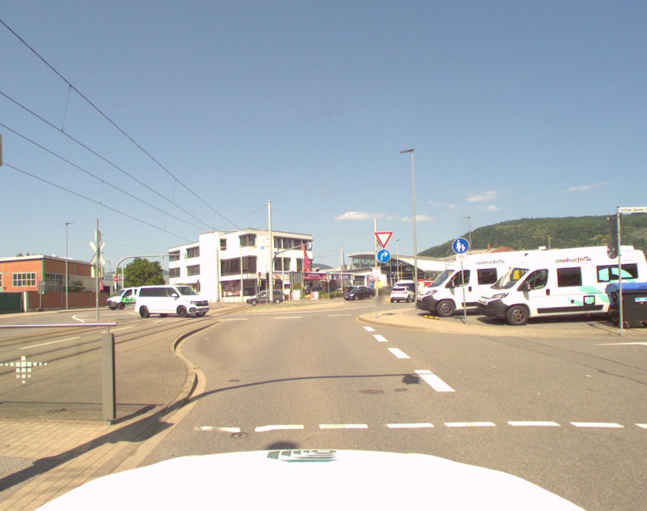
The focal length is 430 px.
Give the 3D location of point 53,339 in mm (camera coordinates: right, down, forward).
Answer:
(-8687, 2669, 12929)

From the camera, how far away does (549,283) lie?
614 inches

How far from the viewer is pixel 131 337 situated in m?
13.3

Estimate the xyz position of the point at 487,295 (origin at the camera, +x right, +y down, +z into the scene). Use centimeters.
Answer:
(615, 155, 1652)

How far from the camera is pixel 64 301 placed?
4345 cm

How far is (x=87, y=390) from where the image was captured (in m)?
5.92

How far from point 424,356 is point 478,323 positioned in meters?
8.06

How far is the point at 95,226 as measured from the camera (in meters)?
21.9

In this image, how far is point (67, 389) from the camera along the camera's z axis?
600 cm

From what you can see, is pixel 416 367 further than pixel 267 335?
No

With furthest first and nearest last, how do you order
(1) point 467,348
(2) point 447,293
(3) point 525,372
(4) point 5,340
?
(2) point 447,293 → (4) point 5,340 → (1) point 467,348 → (3) point 525,372

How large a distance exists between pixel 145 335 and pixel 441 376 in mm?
10299

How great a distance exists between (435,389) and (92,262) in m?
21.1

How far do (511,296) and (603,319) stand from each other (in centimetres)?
351

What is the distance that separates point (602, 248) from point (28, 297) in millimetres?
43411

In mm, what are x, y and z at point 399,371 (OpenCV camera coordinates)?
(1335, 2060, 7562)

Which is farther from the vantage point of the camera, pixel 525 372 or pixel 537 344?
pixel 537 344

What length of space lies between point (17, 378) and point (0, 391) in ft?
3.23

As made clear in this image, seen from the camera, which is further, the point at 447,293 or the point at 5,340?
the point at 447,293

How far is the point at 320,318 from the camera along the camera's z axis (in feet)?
68.4

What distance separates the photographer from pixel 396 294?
139 feet

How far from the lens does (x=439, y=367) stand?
7.89 metres

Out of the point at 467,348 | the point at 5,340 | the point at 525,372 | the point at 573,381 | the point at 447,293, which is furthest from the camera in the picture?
the point at 447,293
